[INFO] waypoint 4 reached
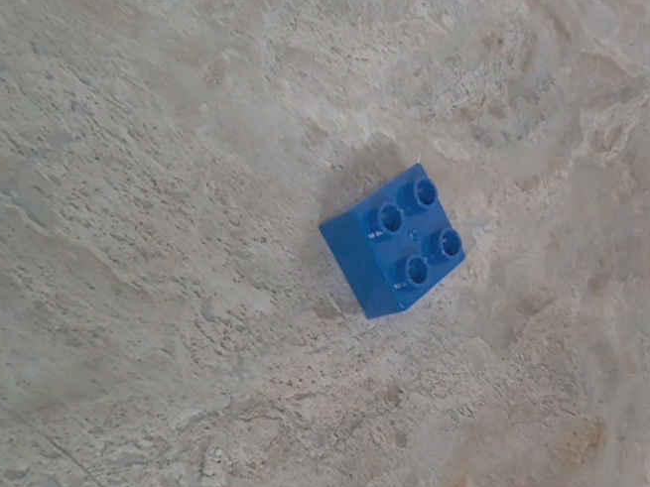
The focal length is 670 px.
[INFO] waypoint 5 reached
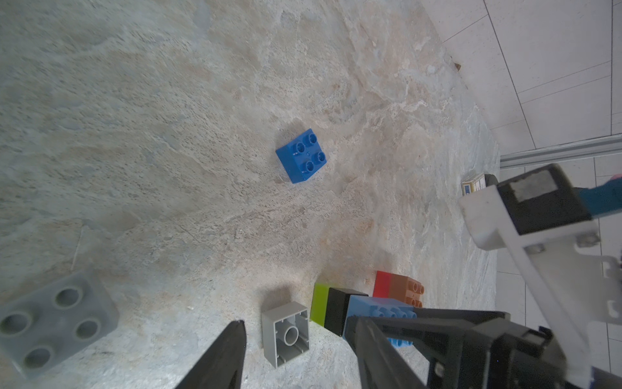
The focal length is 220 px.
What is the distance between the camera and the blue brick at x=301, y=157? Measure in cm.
17.6 cm
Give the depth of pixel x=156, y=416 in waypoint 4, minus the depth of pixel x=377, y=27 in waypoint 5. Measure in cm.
-12.1 cm
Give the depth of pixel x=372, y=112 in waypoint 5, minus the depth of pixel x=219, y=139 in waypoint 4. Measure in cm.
7.7 cm
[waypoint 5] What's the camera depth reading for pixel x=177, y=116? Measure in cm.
13.8 cm
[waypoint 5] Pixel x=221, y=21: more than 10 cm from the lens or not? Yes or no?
Yes
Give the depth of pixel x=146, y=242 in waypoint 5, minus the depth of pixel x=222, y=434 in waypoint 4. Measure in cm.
-4.4 cm
